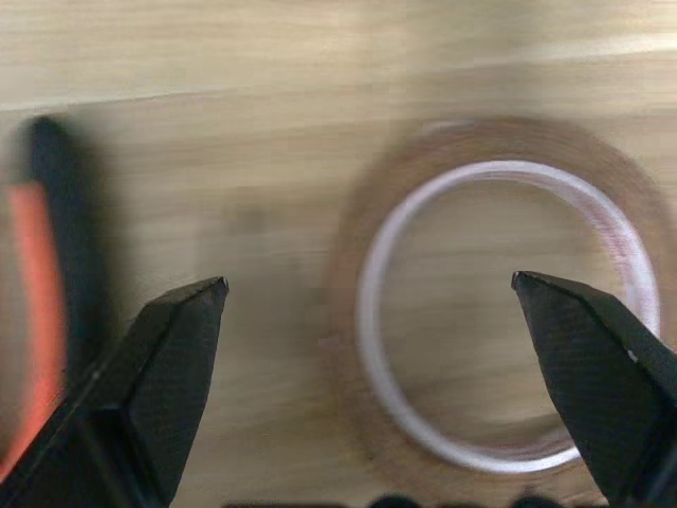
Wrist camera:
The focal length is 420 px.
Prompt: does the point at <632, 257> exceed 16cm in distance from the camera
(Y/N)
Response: N

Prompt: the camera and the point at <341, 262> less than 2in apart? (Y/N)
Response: N

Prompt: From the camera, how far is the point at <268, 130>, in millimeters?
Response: Around 123mm.

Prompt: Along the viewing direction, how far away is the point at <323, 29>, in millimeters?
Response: About 127mm from the camera.

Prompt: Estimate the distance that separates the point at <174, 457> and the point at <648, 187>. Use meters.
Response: 0.149m

